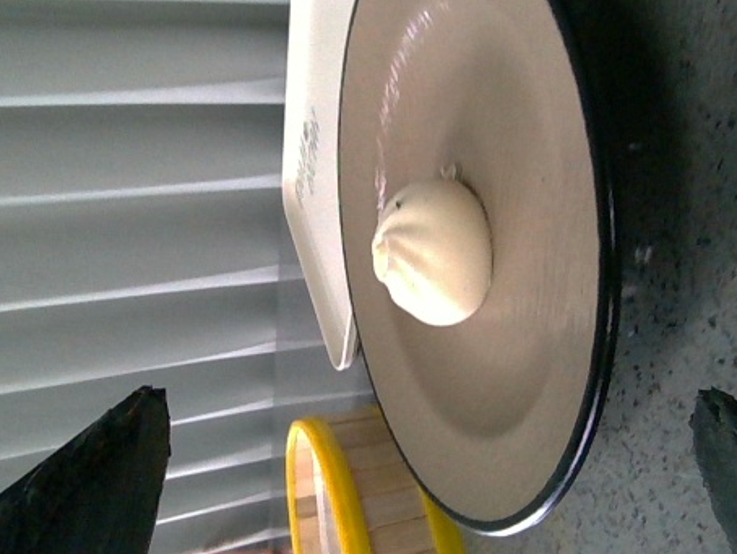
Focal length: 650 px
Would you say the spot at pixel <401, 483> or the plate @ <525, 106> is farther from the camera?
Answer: the spot at pixel <401, 483>
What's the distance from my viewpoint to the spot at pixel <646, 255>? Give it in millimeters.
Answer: 190mm
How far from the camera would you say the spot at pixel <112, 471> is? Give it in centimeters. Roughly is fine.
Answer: 8cm
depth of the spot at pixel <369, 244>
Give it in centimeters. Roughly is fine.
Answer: 33cm
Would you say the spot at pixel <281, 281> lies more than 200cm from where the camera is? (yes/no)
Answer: no
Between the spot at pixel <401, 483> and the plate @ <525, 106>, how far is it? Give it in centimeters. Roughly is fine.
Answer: 24cm
